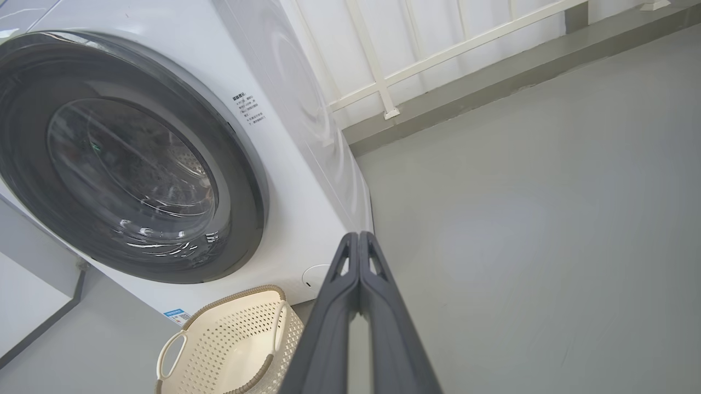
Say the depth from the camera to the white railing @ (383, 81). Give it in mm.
1074
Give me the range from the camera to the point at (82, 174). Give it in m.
0.487
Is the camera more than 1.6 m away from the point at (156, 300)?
No.
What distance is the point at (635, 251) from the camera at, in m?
0.429
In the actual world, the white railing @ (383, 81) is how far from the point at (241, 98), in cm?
81.5
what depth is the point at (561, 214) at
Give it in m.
0.551
